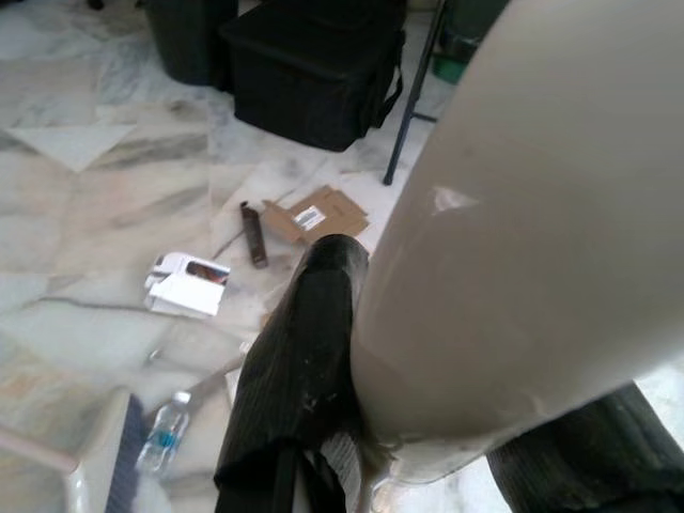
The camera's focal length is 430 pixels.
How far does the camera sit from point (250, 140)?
Around 1.104 metres

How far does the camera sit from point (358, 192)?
Around 1.043 metres

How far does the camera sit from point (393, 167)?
Around 1.055 metres

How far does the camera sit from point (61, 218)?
Around 0.898 metres

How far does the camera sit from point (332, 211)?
Around 0.985 metres

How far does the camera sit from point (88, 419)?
Around 0.697 metres

